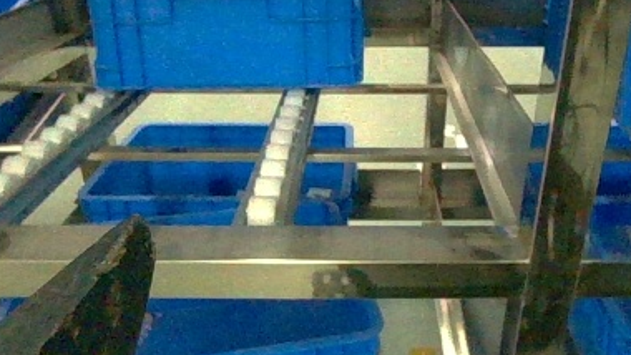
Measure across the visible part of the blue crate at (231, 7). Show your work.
Physical span ≈ 30.4 cm
Endpoints: (91, 9), (361, 6)
Span in pixels = √((361 - 91)² + (9 - 6)²) = 270 px
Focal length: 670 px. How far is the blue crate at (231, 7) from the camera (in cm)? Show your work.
Distance = focal length · physical span / span in pixels = 670 · 30.4 / 270 = 75.4 cm
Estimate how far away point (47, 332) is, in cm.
7.3
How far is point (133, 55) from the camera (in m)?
0.770
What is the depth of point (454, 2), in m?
1.151
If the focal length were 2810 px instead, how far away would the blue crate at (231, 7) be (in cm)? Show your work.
Distance = focal length · physical span / span in pixels = 2810 · 30.4 / 270 = 316.4 cm
